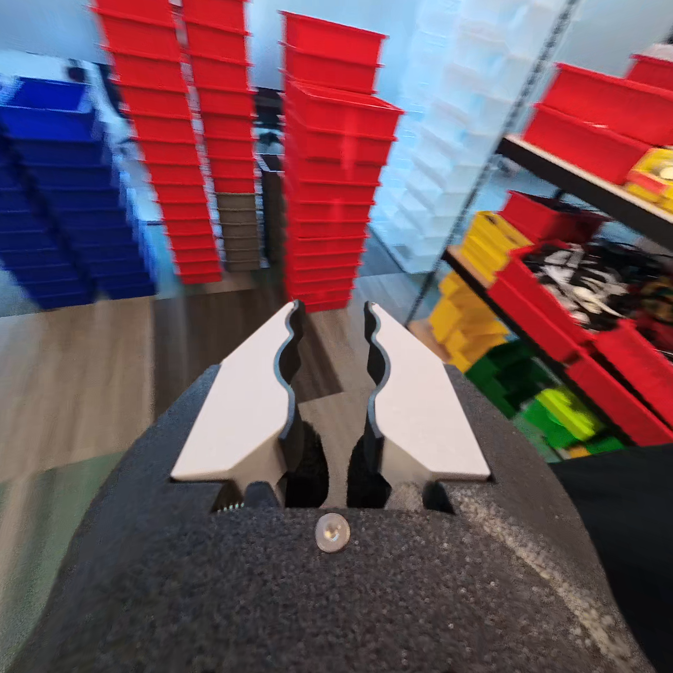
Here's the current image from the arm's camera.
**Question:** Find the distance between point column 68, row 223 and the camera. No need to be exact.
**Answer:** 4 feet.

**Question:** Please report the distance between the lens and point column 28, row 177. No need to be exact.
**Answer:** 4 feet.

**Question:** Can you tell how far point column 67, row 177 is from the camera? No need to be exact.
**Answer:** 4 feet.

